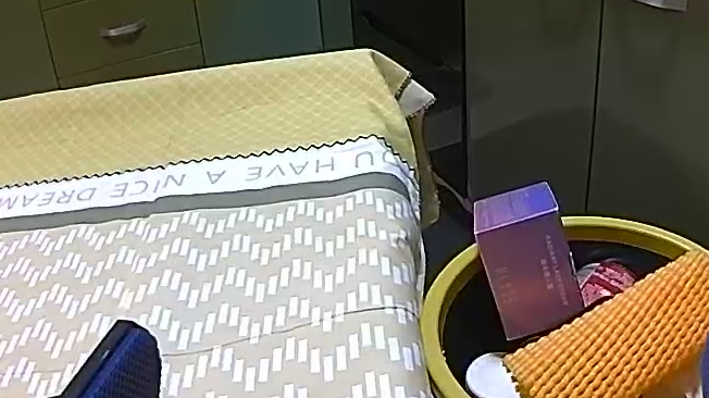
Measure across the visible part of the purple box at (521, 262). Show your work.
Actual size ~ 5.4 cm
Endpoints: (485, 273), (569, 249)
Apparent size = sqrt((569 - 485)**2 + (273 - 249)**2) = 87 px
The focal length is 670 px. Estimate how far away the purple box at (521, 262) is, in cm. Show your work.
Depth = focal length * actual size / apparent size = 670 * 5.4 / 87 = 41.6 cm
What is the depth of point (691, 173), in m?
0.894
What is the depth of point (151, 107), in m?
0.590
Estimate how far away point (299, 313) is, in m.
0.368
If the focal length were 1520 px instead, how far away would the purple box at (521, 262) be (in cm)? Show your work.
Depth = focal length * actual size / apparent size = 1520 * 5.4 / 87 = 94.3 cm
